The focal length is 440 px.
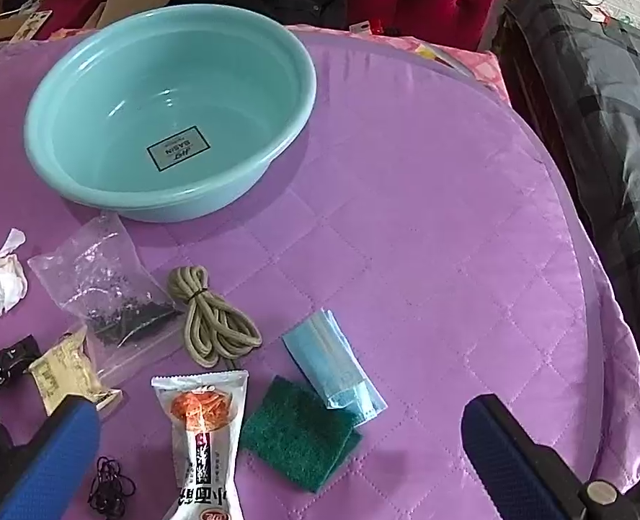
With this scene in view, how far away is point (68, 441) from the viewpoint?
8.7 centimetres

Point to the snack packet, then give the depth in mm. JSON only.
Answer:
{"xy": [205, 463], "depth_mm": 286}

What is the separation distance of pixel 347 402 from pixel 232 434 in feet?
0.282

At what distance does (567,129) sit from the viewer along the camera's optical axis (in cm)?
96.1

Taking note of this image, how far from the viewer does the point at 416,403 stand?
33.4 centimetres

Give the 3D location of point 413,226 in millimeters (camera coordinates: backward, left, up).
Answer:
(-409, -88, 32)

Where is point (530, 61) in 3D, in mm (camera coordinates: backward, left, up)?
(-1150, -650, 602)

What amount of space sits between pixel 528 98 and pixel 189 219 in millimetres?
1168

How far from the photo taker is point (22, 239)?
0.333 metres

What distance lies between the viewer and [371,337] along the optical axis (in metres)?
0.359

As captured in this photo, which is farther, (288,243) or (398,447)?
(288,243)

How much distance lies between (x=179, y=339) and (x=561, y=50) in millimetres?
1184

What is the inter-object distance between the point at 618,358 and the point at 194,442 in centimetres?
37.8

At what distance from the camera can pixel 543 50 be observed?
104.9 centimetres

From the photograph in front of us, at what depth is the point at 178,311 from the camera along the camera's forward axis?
35.7 cm

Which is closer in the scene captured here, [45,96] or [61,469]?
[61,469]

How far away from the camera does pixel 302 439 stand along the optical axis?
12.14 inches
